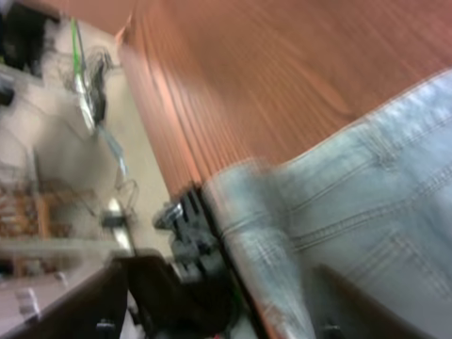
<question>Give me the depth of the denim. No need to be exact. Tell me briefly.</question>
<answer>Somewhere near 278 mm.</answer>
<question>Figure out whether the denim lies left or right of the hand. Tell me briefly.</question>
<answer>It's right for the denim.</answer>
